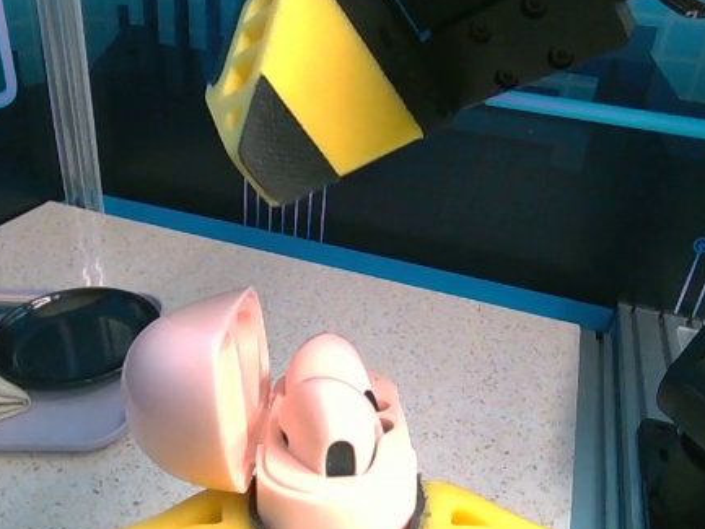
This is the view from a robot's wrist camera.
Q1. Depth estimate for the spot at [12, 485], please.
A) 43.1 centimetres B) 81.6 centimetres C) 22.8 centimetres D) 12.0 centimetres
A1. A

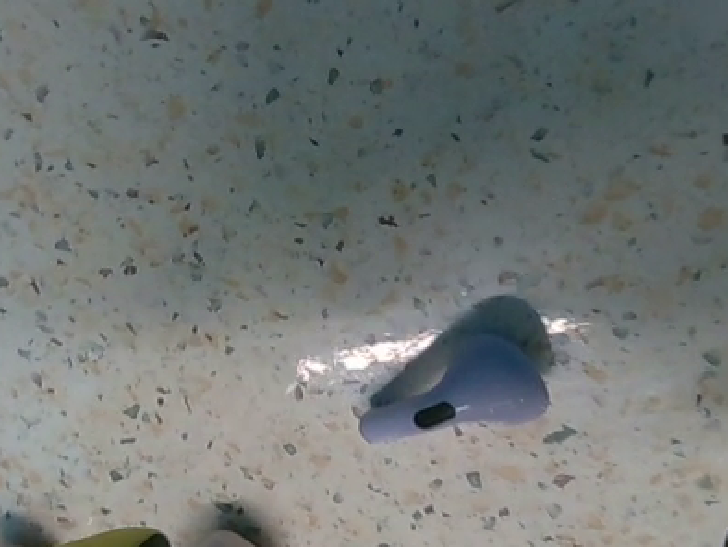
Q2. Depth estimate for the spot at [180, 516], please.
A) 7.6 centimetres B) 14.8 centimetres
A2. B

